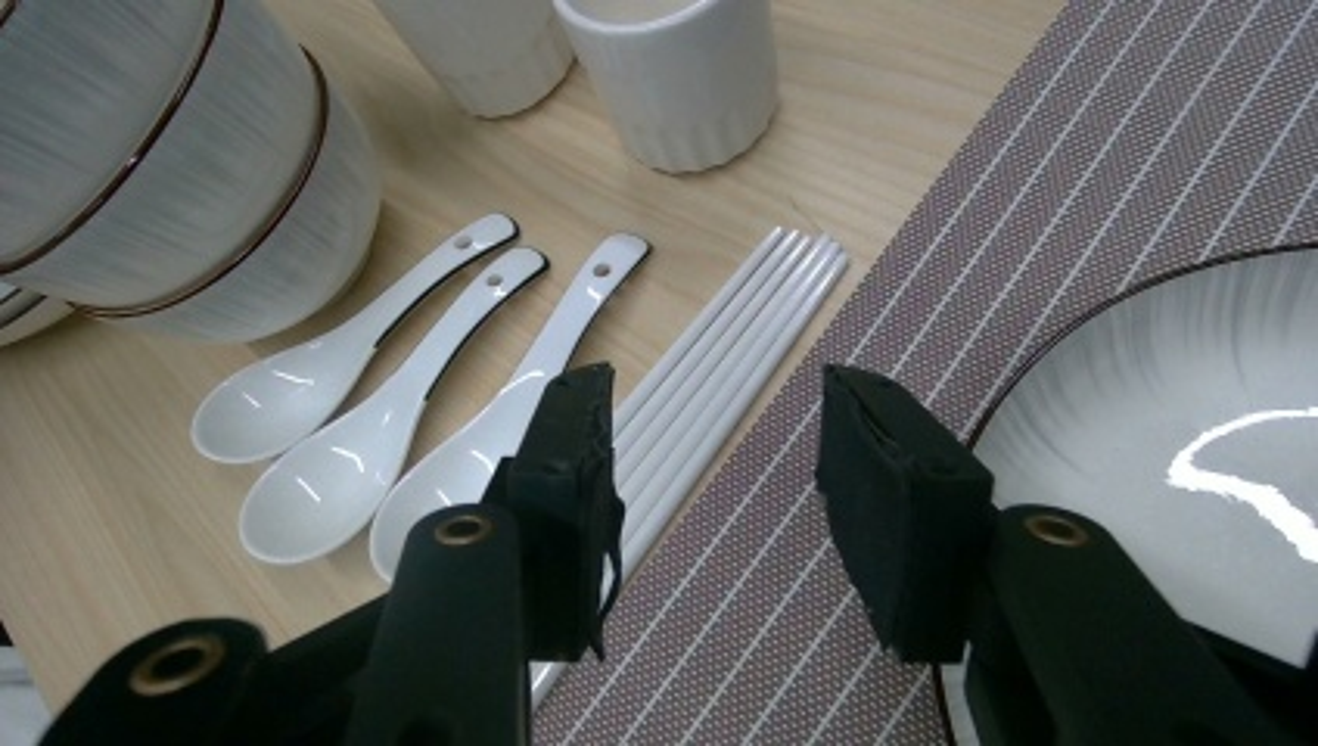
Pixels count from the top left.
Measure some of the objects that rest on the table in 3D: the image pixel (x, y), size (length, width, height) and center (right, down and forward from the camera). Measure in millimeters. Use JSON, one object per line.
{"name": "white ceramic spoon", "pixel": [324, 489], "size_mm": [130, 38, 22], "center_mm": [-90, 6, 233]}
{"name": "white ceramic spoon", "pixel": [265, 408], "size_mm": [132, 34, 22], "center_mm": [-107, -15, 246]}

